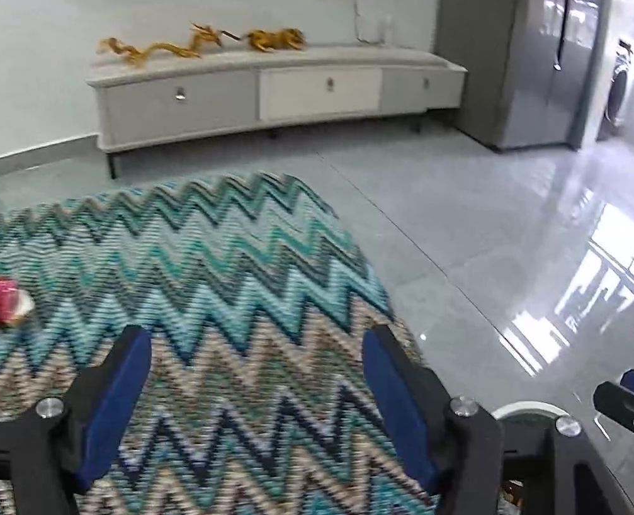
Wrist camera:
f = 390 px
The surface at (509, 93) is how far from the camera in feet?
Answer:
roughly 5.5 feet
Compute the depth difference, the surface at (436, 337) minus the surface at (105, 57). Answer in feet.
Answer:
roughly -1.0 feet
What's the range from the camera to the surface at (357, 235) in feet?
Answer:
roughly 4.0 feet
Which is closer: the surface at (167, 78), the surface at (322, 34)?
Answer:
the surface at (167, 78)
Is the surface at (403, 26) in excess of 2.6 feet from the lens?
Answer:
yes
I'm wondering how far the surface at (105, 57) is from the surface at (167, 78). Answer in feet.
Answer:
roughly 1.2 feet
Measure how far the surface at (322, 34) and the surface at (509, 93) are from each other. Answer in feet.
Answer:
roughly 3.3 feet
